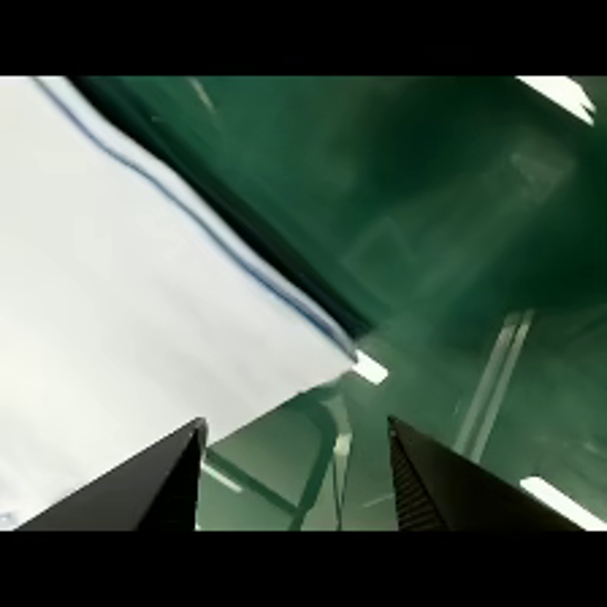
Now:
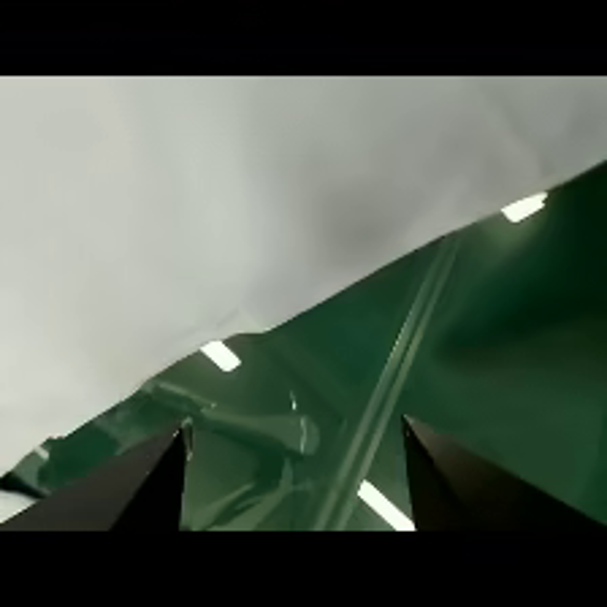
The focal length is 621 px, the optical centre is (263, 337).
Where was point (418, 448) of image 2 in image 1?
on the gripper
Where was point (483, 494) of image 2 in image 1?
on the gripper
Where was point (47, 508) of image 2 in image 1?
on the gripper
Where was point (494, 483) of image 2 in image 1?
on the gripper
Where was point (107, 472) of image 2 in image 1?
on the gripper
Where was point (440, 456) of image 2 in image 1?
on the gripper
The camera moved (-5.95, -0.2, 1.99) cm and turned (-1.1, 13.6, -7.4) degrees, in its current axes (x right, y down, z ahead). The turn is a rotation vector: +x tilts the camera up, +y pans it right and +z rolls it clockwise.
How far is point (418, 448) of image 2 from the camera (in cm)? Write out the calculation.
In image 1: it moves with the camera, so can't triangulate
Depth ≈ 17.5 cm
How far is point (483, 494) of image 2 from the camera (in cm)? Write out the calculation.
In image 1: it moves with the camera, so can't triangulate
Depth ≈ 14.0 cm
